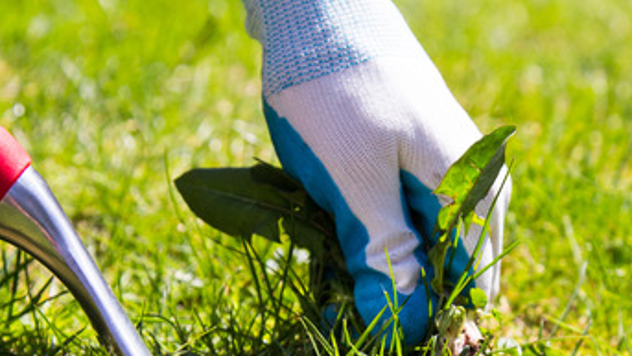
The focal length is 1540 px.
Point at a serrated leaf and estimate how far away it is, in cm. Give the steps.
Pixel: (257, 205)
Edges: (177, 179), (334, 231)
Size in the image = sqrt((334 - 177)^2 + (231 - 179)^2) = 165 px
Actual size ≈ 7.7 cm
Distance from the camera = focal length * actual size / size in the image = 1540 * 7.7 / 165 = 71.9 cm
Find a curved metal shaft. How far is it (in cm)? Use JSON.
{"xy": [113, 323], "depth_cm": 63.8}
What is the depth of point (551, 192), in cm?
93.8
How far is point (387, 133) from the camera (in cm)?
67.5
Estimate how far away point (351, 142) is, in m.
0.677
